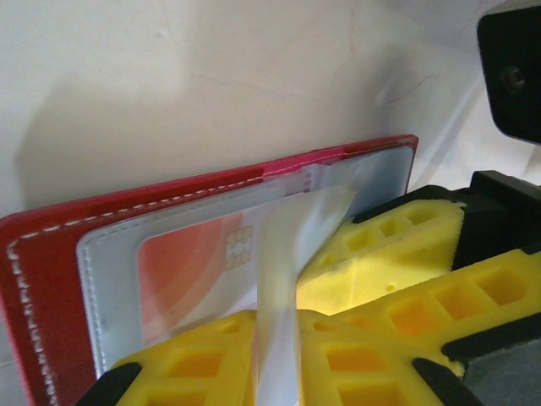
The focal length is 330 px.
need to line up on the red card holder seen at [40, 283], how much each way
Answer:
43 mm left, 33 mm up
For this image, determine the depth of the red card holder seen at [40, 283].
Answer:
~59 mm
